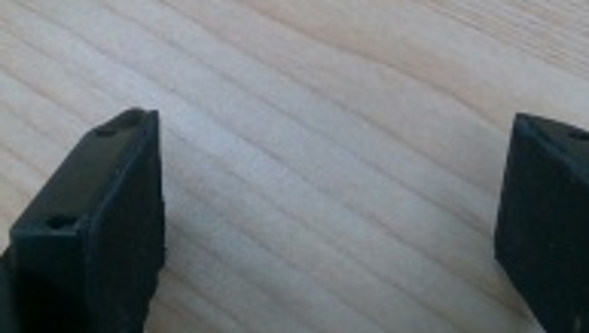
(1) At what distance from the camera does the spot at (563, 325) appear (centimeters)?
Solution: 8.1
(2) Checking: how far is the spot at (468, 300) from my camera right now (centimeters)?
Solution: 10.6
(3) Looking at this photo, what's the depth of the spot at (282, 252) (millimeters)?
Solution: 109
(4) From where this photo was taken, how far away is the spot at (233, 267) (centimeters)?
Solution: 10.7
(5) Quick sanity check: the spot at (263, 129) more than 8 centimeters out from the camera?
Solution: Yes.
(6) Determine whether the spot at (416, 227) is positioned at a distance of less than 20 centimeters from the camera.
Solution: Yes.
